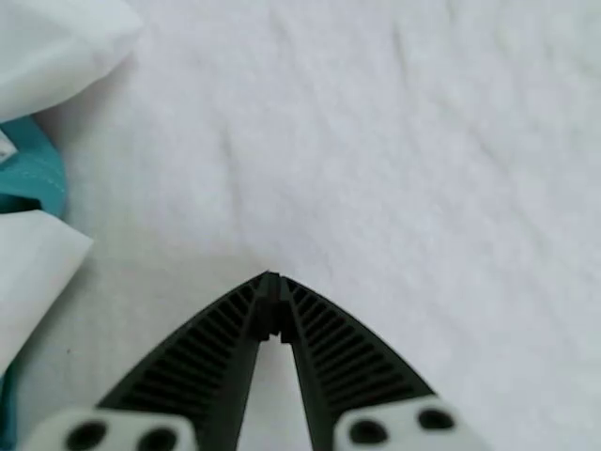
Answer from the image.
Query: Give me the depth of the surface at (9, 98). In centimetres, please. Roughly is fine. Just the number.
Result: 11
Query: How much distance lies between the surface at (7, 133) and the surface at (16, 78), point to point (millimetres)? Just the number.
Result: 23
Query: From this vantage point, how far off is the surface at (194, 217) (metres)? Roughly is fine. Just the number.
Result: 0.14
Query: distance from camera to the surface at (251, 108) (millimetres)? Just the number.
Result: 139
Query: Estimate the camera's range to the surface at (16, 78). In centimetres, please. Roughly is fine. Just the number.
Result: 11
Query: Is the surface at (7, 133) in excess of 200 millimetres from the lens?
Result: no
